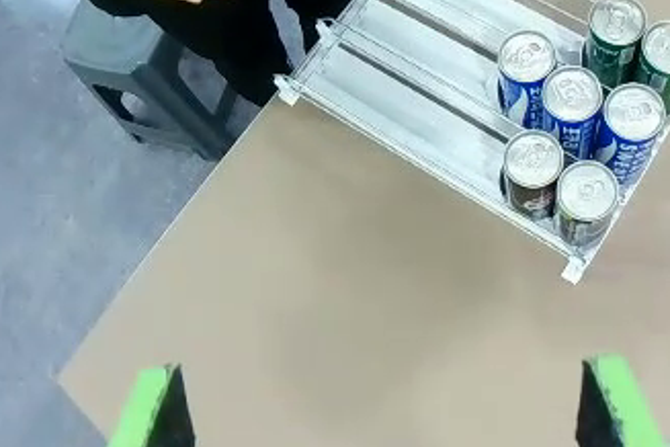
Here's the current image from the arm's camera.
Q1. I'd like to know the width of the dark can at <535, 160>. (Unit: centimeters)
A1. 4.9 cm

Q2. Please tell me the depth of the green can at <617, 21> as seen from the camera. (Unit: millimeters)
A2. 620 mm

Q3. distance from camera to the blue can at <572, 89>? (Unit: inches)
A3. 23.9 in

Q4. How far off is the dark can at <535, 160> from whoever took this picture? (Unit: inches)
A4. 24.1 in

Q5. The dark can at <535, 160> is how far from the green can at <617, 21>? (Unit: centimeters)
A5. 14.5 cm

